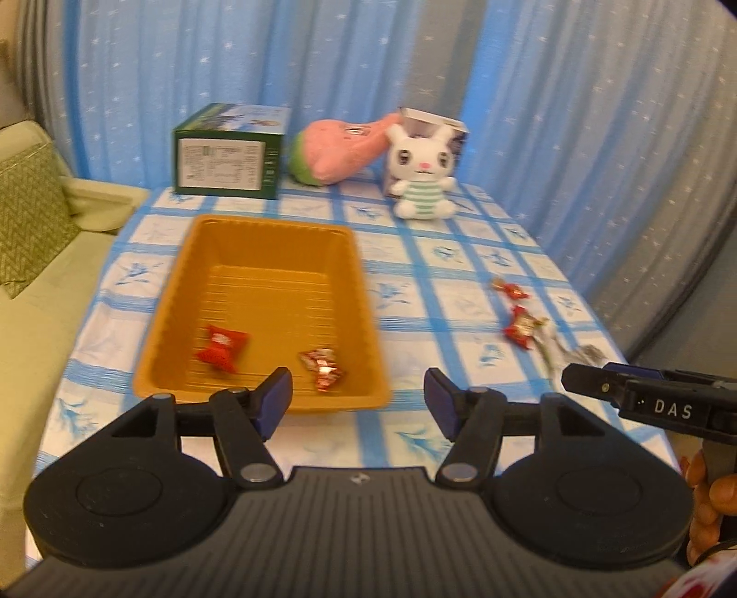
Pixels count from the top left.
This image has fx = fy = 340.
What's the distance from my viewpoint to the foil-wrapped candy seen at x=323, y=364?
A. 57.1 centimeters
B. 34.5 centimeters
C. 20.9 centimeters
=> B
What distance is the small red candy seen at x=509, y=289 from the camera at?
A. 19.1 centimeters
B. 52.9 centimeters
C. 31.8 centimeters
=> B
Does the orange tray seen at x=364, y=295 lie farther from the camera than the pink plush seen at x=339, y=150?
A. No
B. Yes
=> A
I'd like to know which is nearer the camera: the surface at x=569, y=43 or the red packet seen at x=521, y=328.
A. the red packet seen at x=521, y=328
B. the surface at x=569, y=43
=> A
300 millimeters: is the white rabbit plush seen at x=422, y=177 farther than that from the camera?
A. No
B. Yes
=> B
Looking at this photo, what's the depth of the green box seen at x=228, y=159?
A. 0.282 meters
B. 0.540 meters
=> B
